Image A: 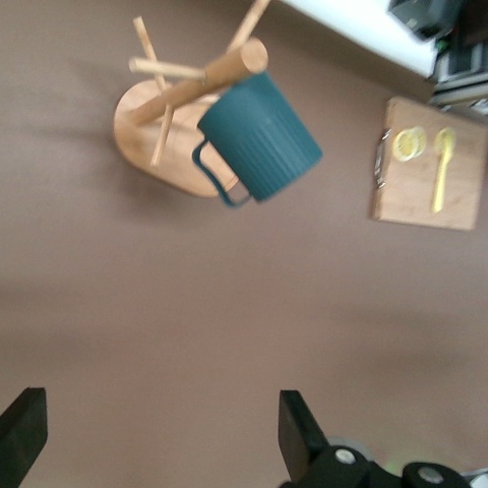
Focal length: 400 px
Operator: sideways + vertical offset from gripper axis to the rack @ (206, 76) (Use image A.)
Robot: 2.5 cm right, 19.7 cm up.
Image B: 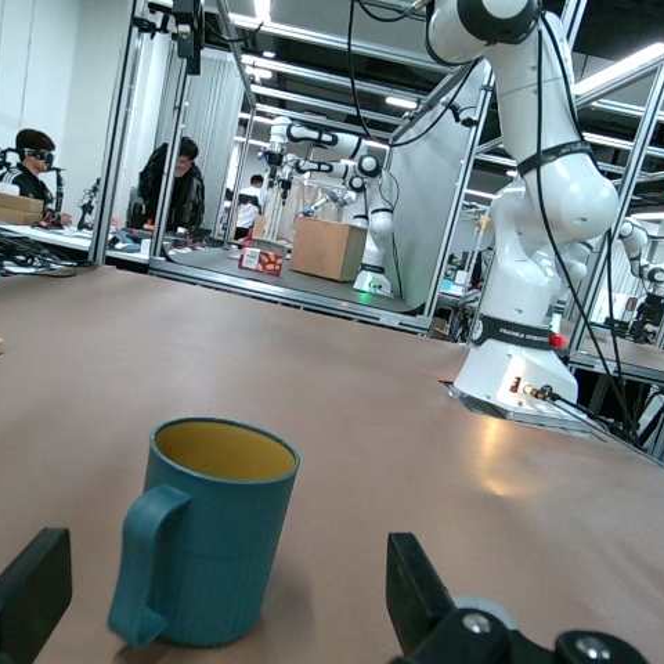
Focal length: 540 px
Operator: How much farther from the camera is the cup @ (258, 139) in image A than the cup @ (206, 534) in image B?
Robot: 8.4 cm.
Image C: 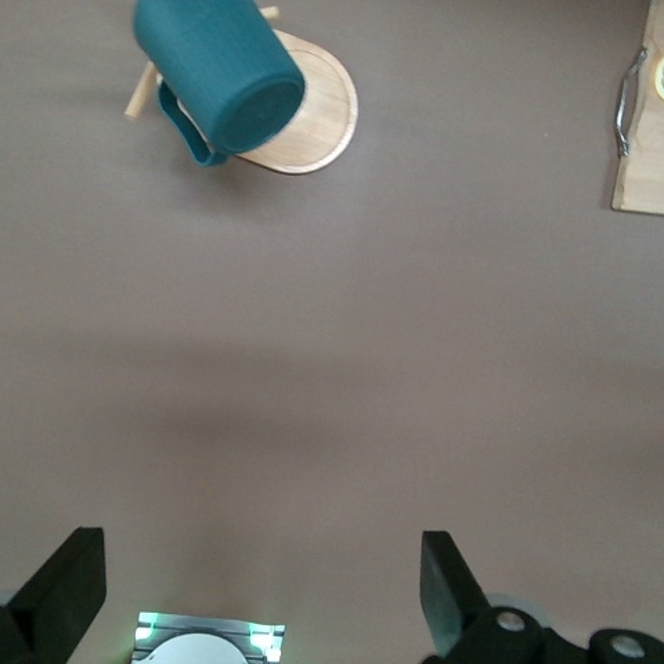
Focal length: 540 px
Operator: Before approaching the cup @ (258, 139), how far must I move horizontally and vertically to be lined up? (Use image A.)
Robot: 6.9 cm right, 13.9 cm up.
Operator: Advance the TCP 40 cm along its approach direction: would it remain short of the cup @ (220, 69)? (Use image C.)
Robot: No.
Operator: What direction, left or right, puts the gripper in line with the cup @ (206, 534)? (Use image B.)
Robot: Left.
